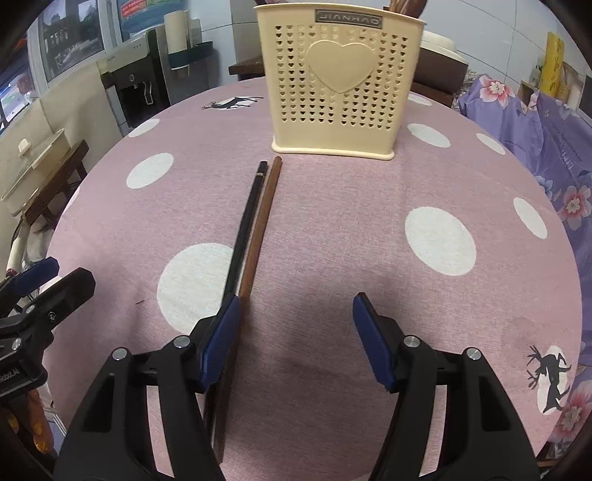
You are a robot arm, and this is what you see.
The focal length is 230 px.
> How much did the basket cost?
Can't tell from the photo
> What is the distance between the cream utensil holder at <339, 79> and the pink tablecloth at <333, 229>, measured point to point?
130 mm
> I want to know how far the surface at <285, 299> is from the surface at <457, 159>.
282 mm
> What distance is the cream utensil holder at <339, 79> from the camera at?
158 mm
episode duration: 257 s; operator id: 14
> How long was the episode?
The episode lasted 257 s.
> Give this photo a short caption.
Gripper near two chopsticks on a polka-dot tabletop
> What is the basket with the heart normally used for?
Holding chopsticks or utensils
